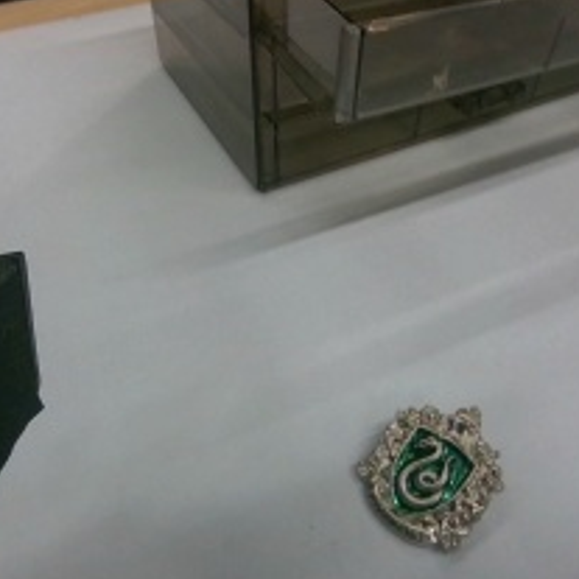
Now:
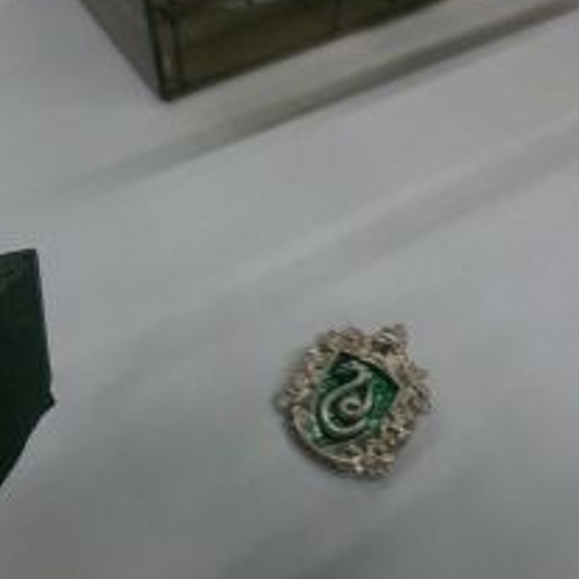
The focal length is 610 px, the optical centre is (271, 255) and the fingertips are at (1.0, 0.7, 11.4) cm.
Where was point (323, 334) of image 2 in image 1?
[403, 411]
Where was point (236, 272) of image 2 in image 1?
[322, 349]
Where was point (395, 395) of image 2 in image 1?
[470, 472]
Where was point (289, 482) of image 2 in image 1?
[366, 548]
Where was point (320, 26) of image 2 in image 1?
[401, 132]
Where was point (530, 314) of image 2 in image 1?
out of view
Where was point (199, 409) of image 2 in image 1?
[285, 472]
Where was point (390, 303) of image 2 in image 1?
[466, 386]
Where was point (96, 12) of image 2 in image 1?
[202, 111]
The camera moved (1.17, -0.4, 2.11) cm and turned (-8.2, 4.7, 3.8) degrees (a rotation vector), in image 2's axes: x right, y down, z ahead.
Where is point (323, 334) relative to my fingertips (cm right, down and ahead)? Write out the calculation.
Same point in image 1: (403, 411)
Lens distortion: small
Without the rotation = (403, 411) rotated by (8.2, -4.7, -3.8) degrees = (356, 312)
Shift in x = 356 - 323 = 33 px
Pixels from centre = 356 - 271 = 85 px
Depth = (focal length · move right - pixels from centre · move ahead) / shift = (610 · 1.17 - 85 · 2.11) / 33 = (713.7 - 179.35) / 33 = 534.35 / 33 = 16.2 cm
Right of the camera = (x - centre x) · depth / focal length = (323 - 271) · 16.2 / 610 = 1.4 cm
Down from the camera = (y - centre y) · depth / focal length = (334 - 255) · 16.2 / 610 = 2.1 cm
From the fingertips = (right, down, depth) - fingertips = (1.4, 2.1, 16.2) - (1.0, 0.7, 11.4) = (0.4, 1.4, 4.8) cm
Would the fingertips close on that exact spot? no
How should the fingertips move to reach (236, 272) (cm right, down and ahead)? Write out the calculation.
Same point in image 1: (322, 349)
Lens distortion: small
Without the rotation = (322, 349) rotated by (8.2, -4.7, -3.8) degrees = (275, 259)
Shift in x = 275 - 236 = 39 px
Pixels from centre = 275 - 271 = 4 px
Depth = (focal length · move right - pixels from centre · move ahead) / shift = (610 · 1.17 - 4 · 2.11) / 39 = (713.7 - 8.44) / 39 = 705.26 / 39 = 18.1 cm
Right of the camera = (x - centre x) · depth / focal length = (236 - 271) · 18.1 / 610 = -1.0 cm
Down from the camera = (y - centre y) · depth / focal length = (272 - 255) · 18.1 / 610 = 0.5 cm
From the fingertips = (right, down, depth) - fingertips = (-1.0, 0.5, 18.1) - (1.0, 0.7, 11.4) = (-2.0, -0.2, 6.7) cm
Would the fingertips close on that exact spot? no
